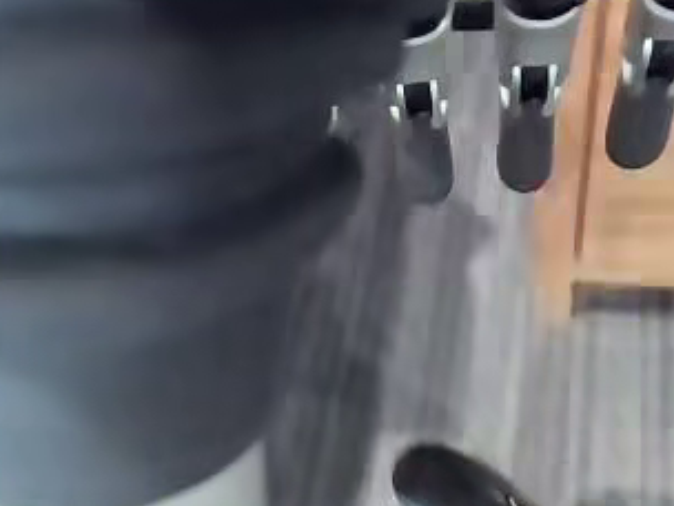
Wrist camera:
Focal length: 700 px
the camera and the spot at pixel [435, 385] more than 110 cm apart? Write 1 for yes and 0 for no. 0
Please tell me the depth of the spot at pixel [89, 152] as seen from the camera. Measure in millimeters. Approximately 68 mm.
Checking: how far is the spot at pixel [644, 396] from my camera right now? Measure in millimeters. The depth is 725 mm.
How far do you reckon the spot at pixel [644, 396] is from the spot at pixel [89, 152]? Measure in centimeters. 76.4 cm
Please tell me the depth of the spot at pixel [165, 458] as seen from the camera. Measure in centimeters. It's about 11.9 cm away.
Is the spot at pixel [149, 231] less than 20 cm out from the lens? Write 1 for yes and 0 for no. 1
